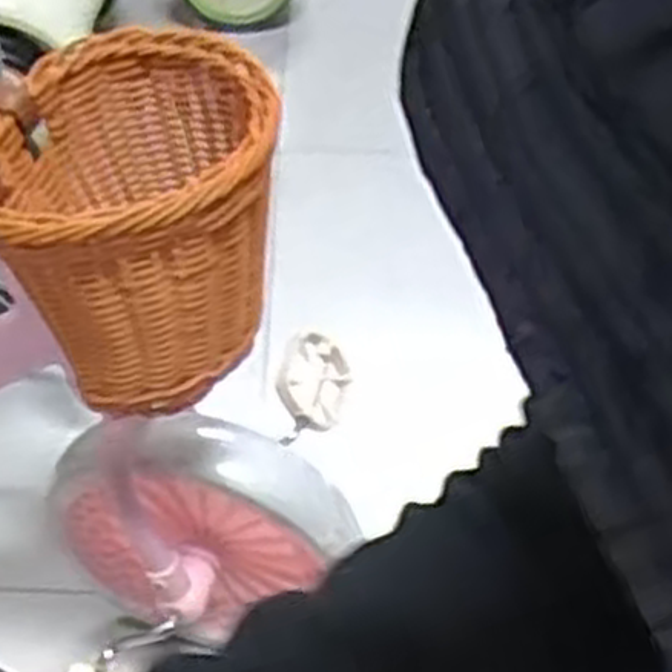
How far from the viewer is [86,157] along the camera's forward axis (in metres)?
0.659

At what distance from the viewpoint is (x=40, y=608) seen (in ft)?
2.981

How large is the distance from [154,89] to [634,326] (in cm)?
54.7

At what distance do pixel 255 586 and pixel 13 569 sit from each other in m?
0.228

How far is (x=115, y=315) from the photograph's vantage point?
573mm

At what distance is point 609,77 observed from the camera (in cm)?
15.5

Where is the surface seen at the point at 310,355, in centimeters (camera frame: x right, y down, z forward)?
(-2.0, 1.5, 89.9)

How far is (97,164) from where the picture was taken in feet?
2.169

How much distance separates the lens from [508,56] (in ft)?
0.561

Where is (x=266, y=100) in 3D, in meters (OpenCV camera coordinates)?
(-0.035, -0.111, 0.605)

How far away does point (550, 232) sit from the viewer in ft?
0.530

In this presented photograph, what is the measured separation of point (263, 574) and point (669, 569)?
2.290ft

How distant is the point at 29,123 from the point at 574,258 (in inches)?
20.50

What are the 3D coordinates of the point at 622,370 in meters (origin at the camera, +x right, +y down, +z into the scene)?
(0.034, 0.005, 0.150)

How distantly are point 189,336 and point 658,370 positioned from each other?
1.525ft

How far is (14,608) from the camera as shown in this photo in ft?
2.974

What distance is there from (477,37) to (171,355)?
438 mm

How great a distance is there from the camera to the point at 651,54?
0.499 ft
